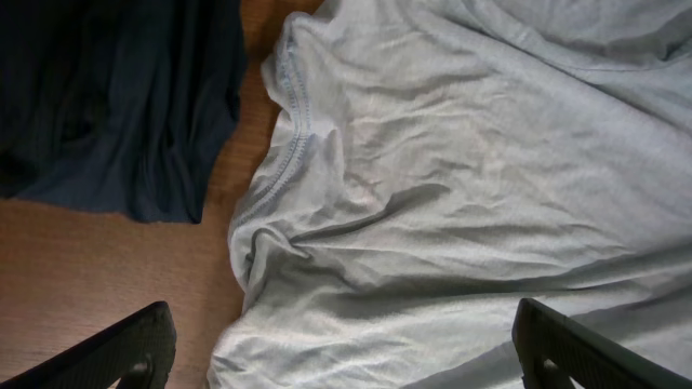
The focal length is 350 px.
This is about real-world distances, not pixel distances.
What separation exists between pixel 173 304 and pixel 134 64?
157 mm

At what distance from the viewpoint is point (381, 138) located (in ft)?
0.746

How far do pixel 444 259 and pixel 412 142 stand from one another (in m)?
0.085

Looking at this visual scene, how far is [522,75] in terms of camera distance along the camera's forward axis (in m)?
0.224

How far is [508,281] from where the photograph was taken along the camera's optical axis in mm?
250

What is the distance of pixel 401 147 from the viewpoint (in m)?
0.229

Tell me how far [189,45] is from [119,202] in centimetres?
9.7

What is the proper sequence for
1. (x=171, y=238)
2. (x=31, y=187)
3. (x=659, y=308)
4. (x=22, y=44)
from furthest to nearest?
(x=659, y=308) > (x=171, y=238) > (x=31, y=187) > (x=22, y=44)

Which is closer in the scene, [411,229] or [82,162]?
[82,162]

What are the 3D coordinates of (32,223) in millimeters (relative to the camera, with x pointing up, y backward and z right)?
(-18, -227, -205)

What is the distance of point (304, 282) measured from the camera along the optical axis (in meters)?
0.240

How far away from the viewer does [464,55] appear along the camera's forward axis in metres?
0.220

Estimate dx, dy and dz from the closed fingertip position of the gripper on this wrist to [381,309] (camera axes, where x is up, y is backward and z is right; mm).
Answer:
(-47, -152, 25)

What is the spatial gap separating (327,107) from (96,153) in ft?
0.427

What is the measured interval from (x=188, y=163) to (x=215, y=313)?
11.1cm

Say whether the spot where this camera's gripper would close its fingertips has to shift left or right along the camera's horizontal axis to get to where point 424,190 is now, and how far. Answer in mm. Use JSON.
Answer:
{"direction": "right", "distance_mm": 53}

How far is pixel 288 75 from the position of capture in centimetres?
21.2

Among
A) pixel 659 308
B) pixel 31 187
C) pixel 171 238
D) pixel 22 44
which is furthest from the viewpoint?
pixel 659 308

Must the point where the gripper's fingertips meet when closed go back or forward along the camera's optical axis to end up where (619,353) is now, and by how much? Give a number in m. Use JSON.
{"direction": "back", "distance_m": 0.031}

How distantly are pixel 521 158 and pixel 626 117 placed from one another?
75 mm

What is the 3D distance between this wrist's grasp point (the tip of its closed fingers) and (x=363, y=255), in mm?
146

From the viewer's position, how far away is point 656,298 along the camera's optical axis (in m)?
0.257

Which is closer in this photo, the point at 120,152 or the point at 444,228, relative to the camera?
the point at 120,152

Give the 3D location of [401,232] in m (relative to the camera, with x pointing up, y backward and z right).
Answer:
(-0.026, -0.239, 0.037)

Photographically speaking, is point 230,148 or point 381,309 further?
point 381,309

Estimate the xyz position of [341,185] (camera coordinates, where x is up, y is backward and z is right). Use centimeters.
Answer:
(0.7, -23.1, -0.4)

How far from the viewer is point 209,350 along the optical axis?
24.9cm
